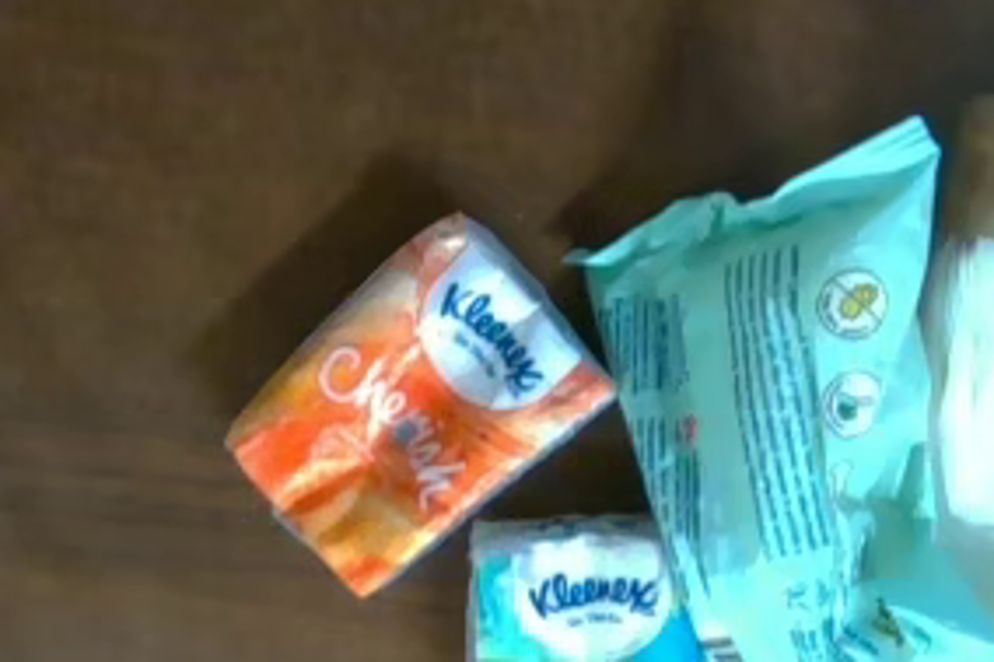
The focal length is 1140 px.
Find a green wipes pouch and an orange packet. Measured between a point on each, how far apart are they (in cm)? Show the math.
Green wipes pouch: pixel (586, 649), depth ≈ 25.3 cm
Orange packet: pixel (446, 380), depth ≈ 25.0 cm
Gap in the image plane ≈ 6.7 cm
Depth gap = 25.3 - 25.0 = 0.3 cm
Total distance = √(gap in the image plane² + depth gap²) = √(6.7² + 0.3²) = 6.7 cm
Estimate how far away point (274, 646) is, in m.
0.291
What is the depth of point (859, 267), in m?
0.219
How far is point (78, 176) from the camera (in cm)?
27.3
